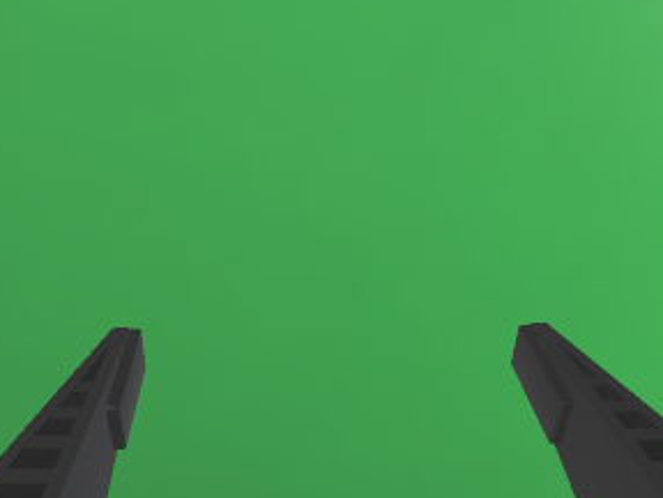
(1) how far is it the spot at pixel (x=429, y=432) to the spot at pixel (x=503, y=400)
(Unit: mm)
Solution: Around 49 millimetres.
(2) Find the distance between the spot at pixel (x=429, y=432) and the camera. (Unit: mm)
Solution: Around 412 millimetres.
(3) How far is the spot at pixel (x=235, y=116) from me, looking through this camera in mm?
Solution: Around 294 millimetres.
(4) Say which is more distant from the camera: the spot at pixel (x=503, y=400) or the spot at pixel (x=387, y=192).
Solution: The spot at pixel (x=503, y=400).
(5) From the viewpoint of this shot, is the spot at pixel (x=56, y=229) under 180 millimetres away? Return a boolean.
Solution: False
(6) Compute the norm of the vector from the spot at pixel (x=235, y=116) to the spot at pixel (x=56, y=229). (Unit: mm)
Solution: Around 111 millimetres.
(7) What's the camera depth reading for the spot at pixel (x=641, y=372) in mm?
Solution: Around 398 millimetres.
